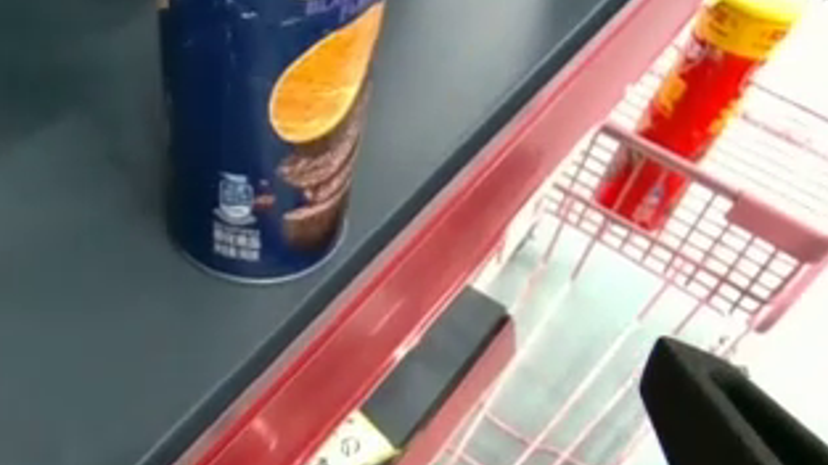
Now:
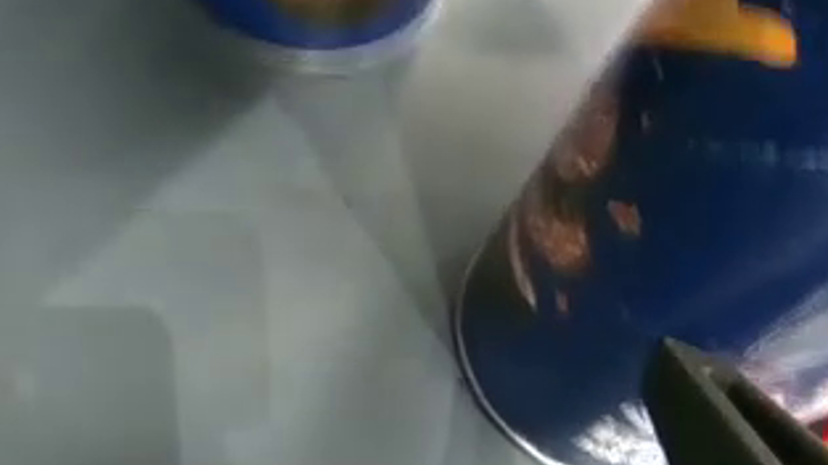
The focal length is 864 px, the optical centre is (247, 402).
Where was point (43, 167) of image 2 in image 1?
out of view
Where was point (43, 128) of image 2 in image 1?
out of view
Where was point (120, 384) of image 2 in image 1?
out of view
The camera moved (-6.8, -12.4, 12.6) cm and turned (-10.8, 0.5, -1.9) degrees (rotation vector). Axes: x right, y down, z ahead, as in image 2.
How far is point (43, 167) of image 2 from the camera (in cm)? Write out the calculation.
In image 1: out of view, so can't triangulate
Estimated depth ≈ 19.2 cm
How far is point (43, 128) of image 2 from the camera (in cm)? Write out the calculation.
In image 1: out of view, so can't triangulate
Estimated depth ≈ 19.5 cm
